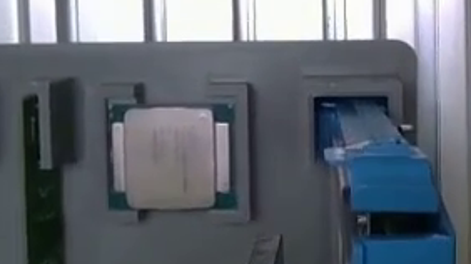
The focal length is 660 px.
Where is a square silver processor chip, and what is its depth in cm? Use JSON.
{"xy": [169, 142], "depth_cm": 27.0}
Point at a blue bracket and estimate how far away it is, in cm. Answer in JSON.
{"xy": [403, 239], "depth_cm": 13.2}
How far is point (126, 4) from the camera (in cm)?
28.9
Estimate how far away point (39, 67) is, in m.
0.282
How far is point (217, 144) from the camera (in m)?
0.271
